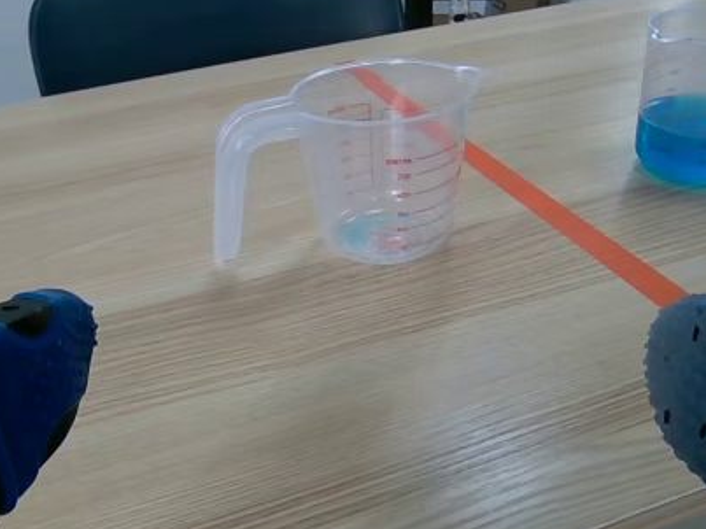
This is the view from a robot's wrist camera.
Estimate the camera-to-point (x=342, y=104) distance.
The depth is 39 centimeters.
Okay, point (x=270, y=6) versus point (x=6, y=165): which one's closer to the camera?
Point (x=6, y=165) is the nearer one.
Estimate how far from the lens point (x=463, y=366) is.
Point (x=463, y=366) sits about 31 centimeters away.
